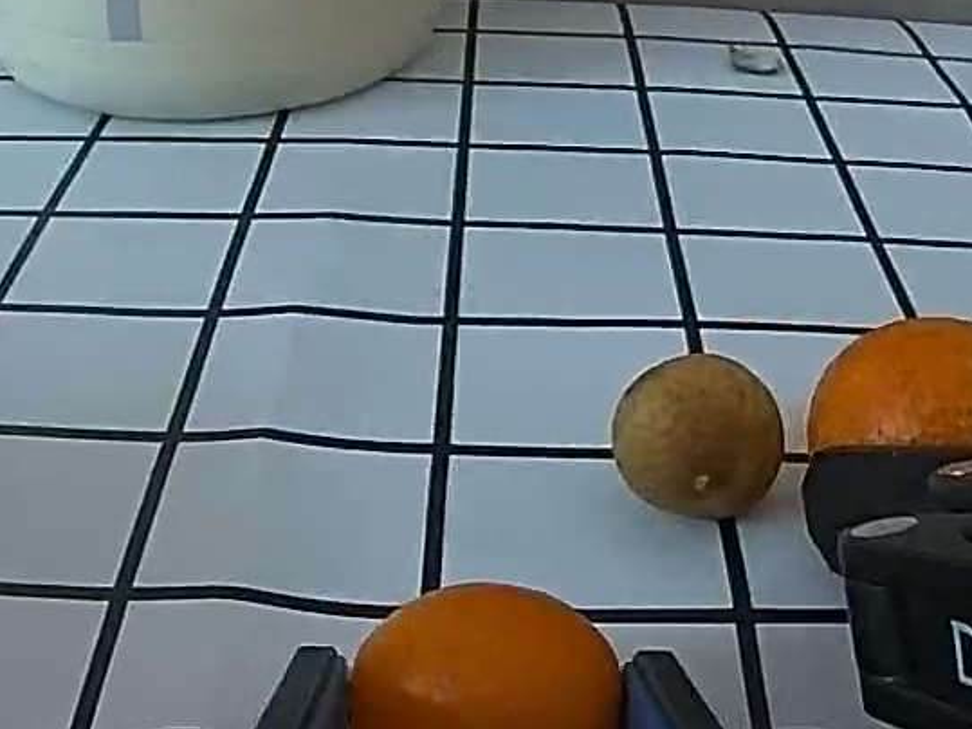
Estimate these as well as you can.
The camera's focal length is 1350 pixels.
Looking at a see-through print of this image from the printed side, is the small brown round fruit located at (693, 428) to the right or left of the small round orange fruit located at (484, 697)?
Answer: right
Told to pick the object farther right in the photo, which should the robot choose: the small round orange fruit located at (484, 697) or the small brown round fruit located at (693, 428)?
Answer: the small brown round fruit
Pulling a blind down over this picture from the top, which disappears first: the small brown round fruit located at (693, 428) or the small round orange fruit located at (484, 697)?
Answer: the small brown round fruit
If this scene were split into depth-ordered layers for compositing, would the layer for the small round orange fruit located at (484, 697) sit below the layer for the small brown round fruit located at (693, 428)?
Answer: no
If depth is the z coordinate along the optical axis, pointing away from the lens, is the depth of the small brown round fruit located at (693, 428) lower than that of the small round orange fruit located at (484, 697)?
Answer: no
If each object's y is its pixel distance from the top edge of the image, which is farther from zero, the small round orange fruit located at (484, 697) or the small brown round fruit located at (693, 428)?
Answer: the small round orange fruit
